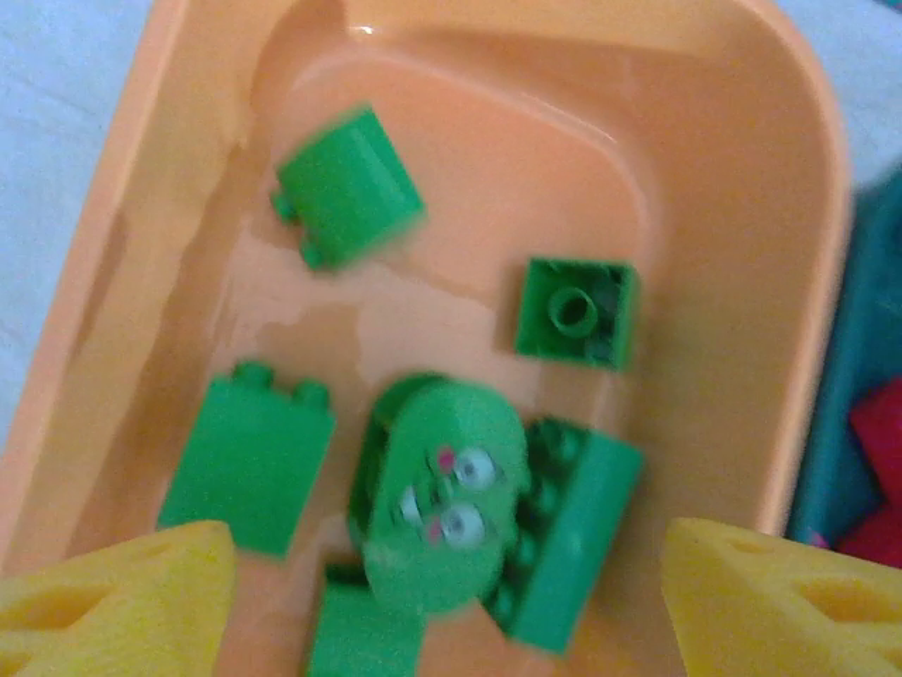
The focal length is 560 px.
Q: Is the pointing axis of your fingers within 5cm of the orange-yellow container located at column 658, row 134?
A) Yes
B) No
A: B
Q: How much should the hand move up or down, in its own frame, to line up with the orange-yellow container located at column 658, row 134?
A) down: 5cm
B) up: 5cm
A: B
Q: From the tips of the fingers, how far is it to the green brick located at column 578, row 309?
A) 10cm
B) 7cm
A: A
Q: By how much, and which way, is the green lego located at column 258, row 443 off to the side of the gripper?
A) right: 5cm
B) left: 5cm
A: B
